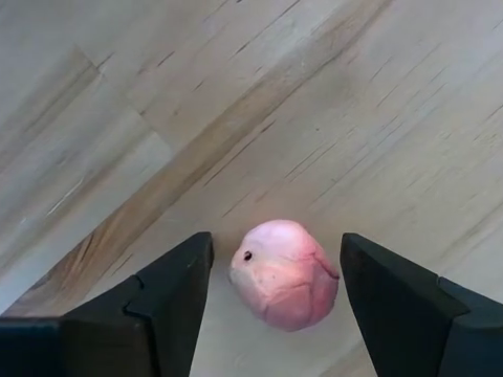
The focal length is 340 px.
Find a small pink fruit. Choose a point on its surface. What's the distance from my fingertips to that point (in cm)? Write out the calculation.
Where the fingertips would meet: pixel (282, 251), depth ≈ 11.0 cm
Small pink fruit: pixel (284, 274), depth ≈ 8.9 cm
Forward = object depth - fingertip depth = 8.9 - 11.0 = -2.1 cm
Right of the fingertips ≈ -0.1 cm
Down from the fingertips ≈ 0.3 cm
Total distance = √(forward² + right² + down²) = √((-2.1)² + (-0.1)² + 0.3²) = 2.1 cm
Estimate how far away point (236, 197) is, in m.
0.103
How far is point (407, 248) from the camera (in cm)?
11.4
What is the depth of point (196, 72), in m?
0.094
